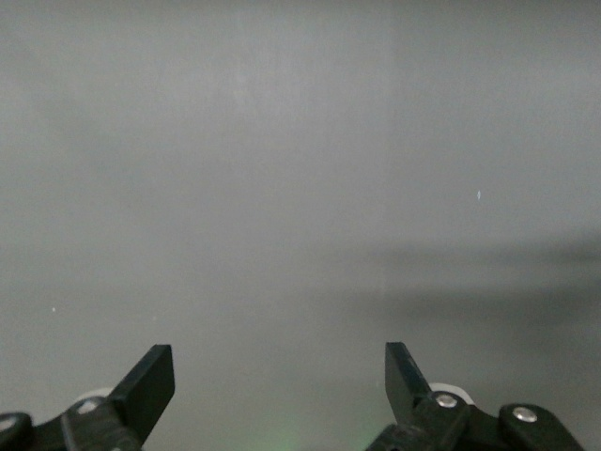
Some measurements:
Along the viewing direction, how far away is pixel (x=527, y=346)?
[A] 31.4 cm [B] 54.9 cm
[B]

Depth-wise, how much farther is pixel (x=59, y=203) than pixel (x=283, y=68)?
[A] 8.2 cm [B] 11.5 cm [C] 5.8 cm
[A]

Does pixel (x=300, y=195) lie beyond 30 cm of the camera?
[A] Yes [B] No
[A]

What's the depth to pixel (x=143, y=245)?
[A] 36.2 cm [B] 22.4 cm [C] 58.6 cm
[C]

